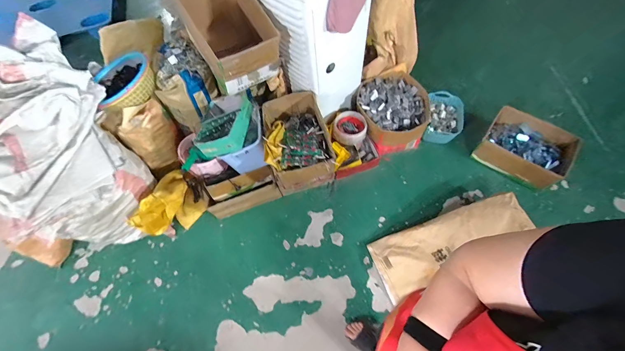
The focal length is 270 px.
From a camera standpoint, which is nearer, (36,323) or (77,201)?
(77,201)

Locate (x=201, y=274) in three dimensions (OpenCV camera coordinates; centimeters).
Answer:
(-55.3, 49.5, 134.9)

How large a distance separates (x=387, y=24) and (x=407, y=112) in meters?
0.436

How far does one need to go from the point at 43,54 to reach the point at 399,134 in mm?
1540

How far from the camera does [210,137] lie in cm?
121.5

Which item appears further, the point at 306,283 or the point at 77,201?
the point at 306,283

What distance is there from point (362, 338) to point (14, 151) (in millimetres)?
1534

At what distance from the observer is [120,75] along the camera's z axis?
4.138 ft

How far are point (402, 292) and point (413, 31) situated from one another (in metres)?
1.245

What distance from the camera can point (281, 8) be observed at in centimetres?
97.4

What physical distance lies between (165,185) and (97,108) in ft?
1.415

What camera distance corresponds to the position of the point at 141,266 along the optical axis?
1.386 metres

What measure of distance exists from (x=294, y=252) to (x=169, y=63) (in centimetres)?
105.1

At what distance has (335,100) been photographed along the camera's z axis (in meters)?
1.467

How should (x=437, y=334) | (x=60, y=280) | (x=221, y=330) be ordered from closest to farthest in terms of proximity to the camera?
(x=437, y=334)
(x=221, y=330)
(x=60, y=280)

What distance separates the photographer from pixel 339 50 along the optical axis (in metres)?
1.237

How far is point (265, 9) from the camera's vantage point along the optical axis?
41.12 inches

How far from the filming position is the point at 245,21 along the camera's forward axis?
115.9 cm

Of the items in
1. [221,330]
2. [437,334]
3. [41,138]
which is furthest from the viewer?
[221,330]

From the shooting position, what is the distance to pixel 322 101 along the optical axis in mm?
1470

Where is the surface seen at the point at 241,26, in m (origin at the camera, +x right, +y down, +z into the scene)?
(-0.310, -0.649, 1.176)

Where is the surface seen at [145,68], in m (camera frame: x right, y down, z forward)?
(-0.723, -0.464, 1.167)

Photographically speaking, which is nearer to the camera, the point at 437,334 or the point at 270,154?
the point at 437,334
